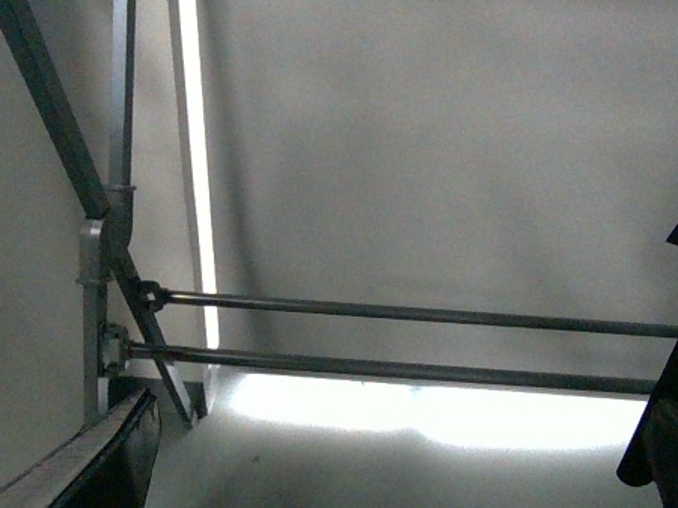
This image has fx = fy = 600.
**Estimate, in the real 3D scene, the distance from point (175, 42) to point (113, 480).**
About 117.5 centimeters, straight-line.

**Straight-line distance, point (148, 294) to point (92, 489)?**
Estimated: 105.5 centimeters.

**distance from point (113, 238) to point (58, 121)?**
Roughly 23.0 centimeters.

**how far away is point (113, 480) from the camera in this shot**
Somewhere near 8.0 centimeters.

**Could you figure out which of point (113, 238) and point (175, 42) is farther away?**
Point (175, 42) is deeper.

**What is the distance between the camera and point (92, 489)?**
7.5 centimeters from the camera.

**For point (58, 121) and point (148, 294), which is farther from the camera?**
Point (148, 294), I'd say.

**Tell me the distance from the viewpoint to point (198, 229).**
134.6 centimeters or so.

